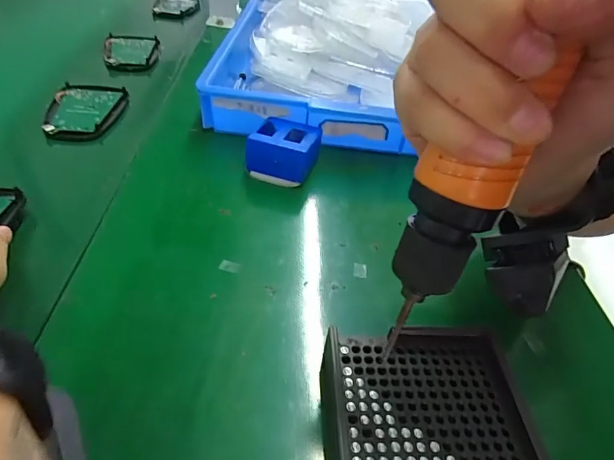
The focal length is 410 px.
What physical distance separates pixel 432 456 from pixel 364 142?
10.59 inches

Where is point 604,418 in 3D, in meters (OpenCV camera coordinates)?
(0.215, 0.136, 0.296)

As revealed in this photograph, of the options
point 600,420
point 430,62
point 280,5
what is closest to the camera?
point 430,62

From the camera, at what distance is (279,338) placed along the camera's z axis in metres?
0.23

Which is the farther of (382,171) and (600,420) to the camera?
(382,171)

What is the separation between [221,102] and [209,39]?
0.26m

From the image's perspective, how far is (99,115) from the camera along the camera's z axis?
38.2 cm

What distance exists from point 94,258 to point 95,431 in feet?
0.38

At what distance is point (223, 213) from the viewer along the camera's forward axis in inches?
12.00

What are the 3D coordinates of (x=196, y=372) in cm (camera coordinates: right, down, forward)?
(-5.6, 7.3, 20.8)

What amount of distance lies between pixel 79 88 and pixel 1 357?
374 mm

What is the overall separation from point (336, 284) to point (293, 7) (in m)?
0.40

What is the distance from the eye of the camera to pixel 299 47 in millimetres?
416

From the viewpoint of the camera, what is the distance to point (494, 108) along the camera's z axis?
116 mm

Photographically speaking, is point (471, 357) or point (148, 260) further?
point (148, 260)

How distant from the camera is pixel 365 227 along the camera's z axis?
0.31 m

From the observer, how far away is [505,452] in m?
0.18

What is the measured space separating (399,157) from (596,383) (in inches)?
9.43

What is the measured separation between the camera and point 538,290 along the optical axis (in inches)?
8.33

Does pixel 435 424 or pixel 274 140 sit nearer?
pixel 435 424

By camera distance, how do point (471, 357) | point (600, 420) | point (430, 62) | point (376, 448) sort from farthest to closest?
point (600, 420) > point (471, 357) > point (376, 448) > point (430, 62)

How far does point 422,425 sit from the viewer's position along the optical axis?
7.46 inches

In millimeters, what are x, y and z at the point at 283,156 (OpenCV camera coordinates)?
(-18, -58, 321)
